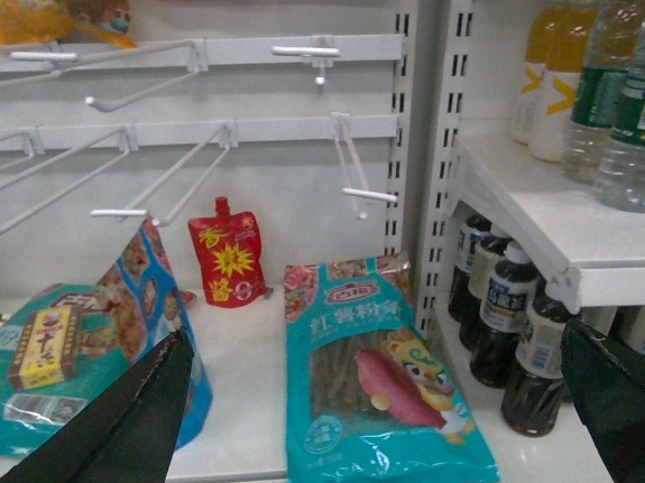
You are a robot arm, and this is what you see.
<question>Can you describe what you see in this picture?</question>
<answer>A white store-style shelf unit holds teal snack packets, a small red spouted pouch and dark bottles, with empty white hooks above and more bottles on a shelf to the right.</answer>
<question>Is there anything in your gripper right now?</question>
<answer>No, my gripper is open and isn't holding anything.</answer>
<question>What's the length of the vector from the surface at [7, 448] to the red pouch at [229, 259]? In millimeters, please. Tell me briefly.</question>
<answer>distance from the surface at [7, 448] to the red pouch at [229, 259] is roughly 334 mm</answer>
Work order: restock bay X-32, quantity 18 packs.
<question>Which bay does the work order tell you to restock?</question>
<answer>The work order says to restock bay X-32.</answer>
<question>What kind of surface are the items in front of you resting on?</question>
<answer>They are resting on white shelves, like those in a shop.</answer>
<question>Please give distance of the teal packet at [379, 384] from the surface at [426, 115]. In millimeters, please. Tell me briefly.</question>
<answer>From the teal packet at [379, 384] to the surface at [426, 115] it is 394 mm.</answer>
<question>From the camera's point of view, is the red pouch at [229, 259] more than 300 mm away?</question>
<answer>Yes</answer>
